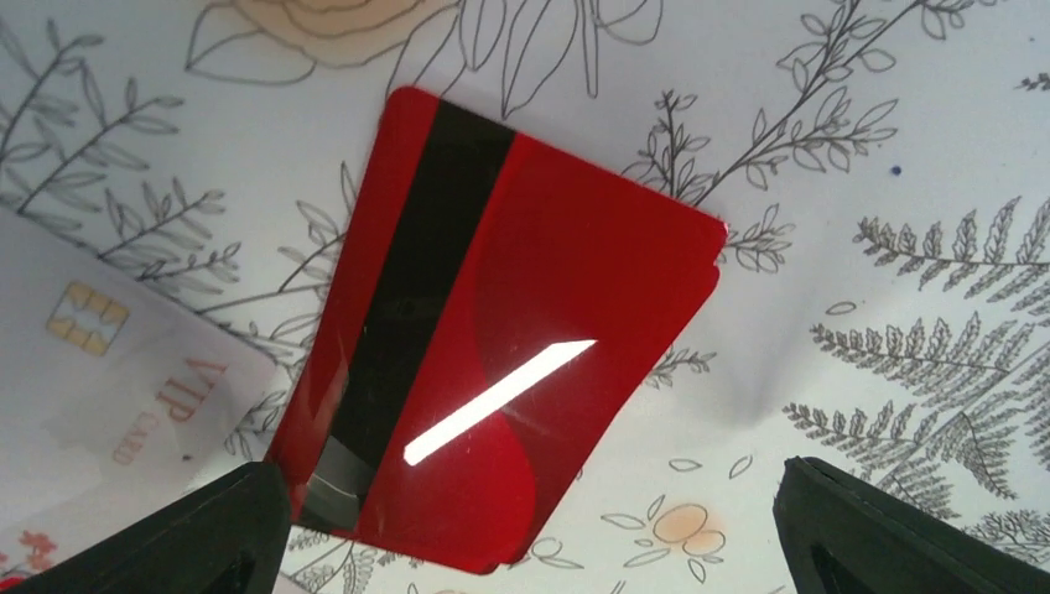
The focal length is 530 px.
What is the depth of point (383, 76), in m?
0.07
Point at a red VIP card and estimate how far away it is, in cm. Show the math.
Location: (526, 272)
Edge pixels: (328, 297), (626, 397)
Span in pixels = √((626 − 328)² + (397 − 297)²) = 314 px
Real span ≈ 5.5 cm
Distance = focal length × real span / span in pixels = 530 × 5.5 / 314 = 9.3 cm
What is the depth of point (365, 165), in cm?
7.5
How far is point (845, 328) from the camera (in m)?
0.10
